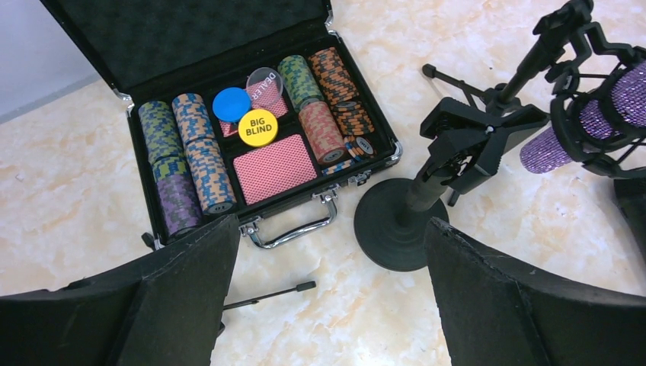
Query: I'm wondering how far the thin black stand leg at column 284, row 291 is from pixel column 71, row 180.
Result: 32.9 cm.
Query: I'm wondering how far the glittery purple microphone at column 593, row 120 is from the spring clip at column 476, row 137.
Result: 10.9 cm.
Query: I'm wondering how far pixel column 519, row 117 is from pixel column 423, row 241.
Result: 20.7 cm.
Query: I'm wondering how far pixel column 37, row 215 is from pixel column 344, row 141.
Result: 40.7 cm.
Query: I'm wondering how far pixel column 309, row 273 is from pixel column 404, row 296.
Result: 10.9 cm.
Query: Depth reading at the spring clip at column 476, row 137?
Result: 18.1 cm.
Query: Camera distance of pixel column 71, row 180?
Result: 43.5 cm.
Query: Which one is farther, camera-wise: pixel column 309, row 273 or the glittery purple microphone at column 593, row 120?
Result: Pixel column 309, row 273.
